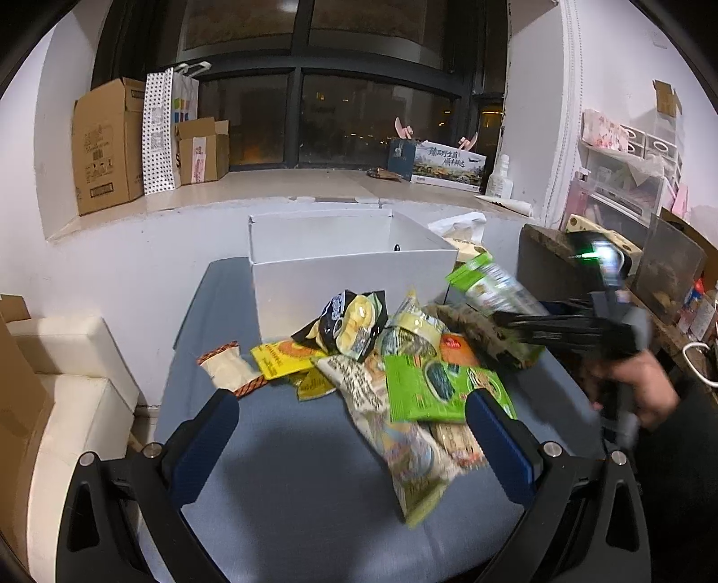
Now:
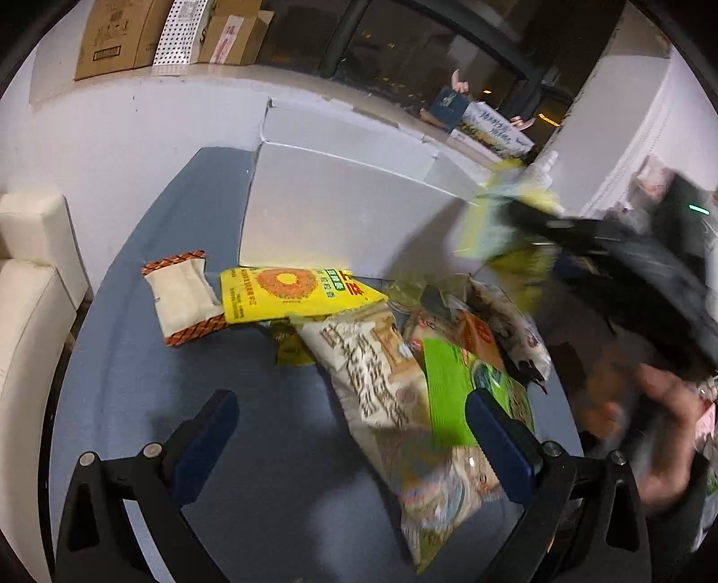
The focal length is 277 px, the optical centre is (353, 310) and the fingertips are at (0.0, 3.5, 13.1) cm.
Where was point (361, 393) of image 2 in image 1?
[353, 392]
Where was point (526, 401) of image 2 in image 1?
[495, 383]
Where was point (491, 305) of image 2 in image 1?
[459, 320]
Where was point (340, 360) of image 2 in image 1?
[341, 376]
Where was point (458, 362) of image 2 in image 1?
[410, 365]
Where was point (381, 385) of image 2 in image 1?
[366, 387]
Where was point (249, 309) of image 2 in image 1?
[279, 368]
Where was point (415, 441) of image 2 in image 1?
[389, 416]
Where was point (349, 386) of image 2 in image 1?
[347, 390]
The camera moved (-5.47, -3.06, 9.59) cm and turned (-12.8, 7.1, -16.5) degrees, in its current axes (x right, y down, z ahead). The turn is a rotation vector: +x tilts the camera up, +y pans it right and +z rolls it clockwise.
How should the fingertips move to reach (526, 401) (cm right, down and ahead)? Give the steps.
In image 1: (495, 383)
Lens distortion: too large to triangulate
Estimated depth ≈ 20.5 cm
Right of the camera ≈ 15.7 cm
Down from the camera ≈ 8.3 cm
Offset = (right, down, depth) − fingertips = (15.7, 8.3, 20.5) − (0.0, 3.5, 13.1) = (15.7, 4.8, 7.4) cm
Between the fingers? no
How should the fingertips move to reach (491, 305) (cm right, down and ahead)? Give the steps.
In image 1: (459, 320)
Lens distortion: too large to triangulate
Estimated depth ≈ 29.4 cm
Right of the camera ≈ 16.0 cm
Down from the camera ≈ -0.5 cm
Offset = (right, down, depth) − fingertips = (16.0, -0.5, 29.4) − (0.0, 3.5, 13.1) = (16.0, -4.0, 16.3) cm
Between the fingers? no
